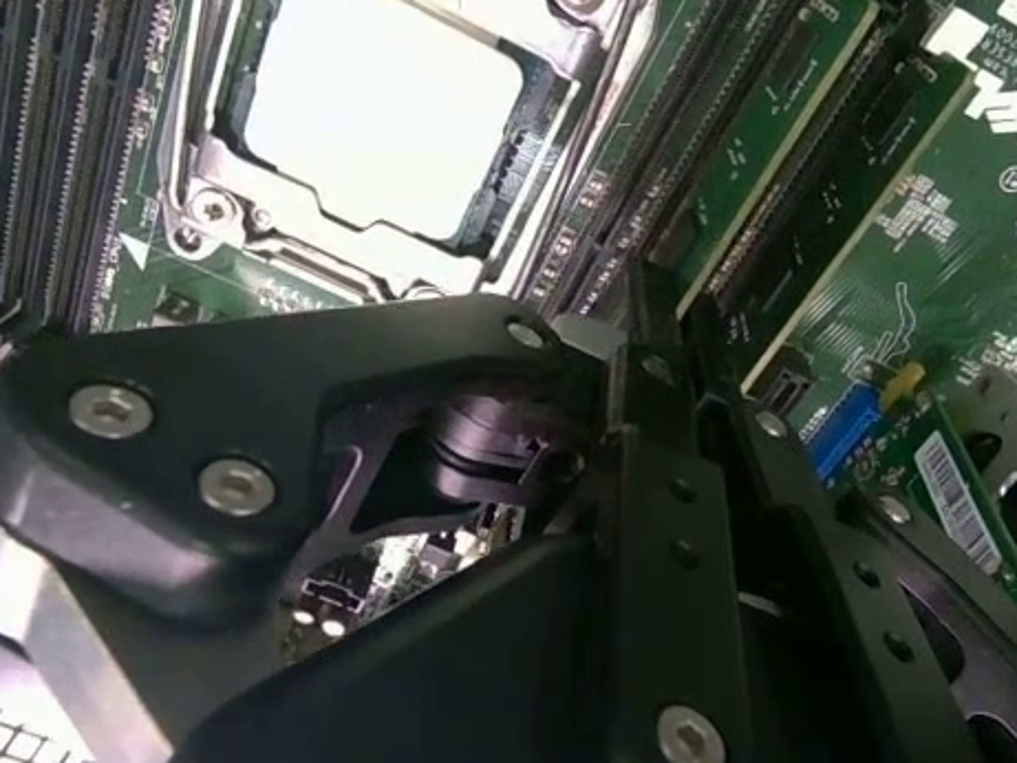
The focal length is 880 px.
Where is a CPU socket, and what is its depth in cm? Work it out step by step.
Location: (407, 73)
Endpoints: (187, 34), (615, 111)
Size in pixels = sqrt((615 - 187)^2 + (111 - 34)^2) = 435 px
Actual size: about 7.8 cm
Distance = focal length * actual size / size in pixels = 880 * 7.8 / 435 = 15.8 cm
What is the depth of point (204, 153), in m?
0.16
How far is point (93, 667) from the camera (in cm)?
6.7
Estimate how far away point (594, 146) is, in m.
0.16
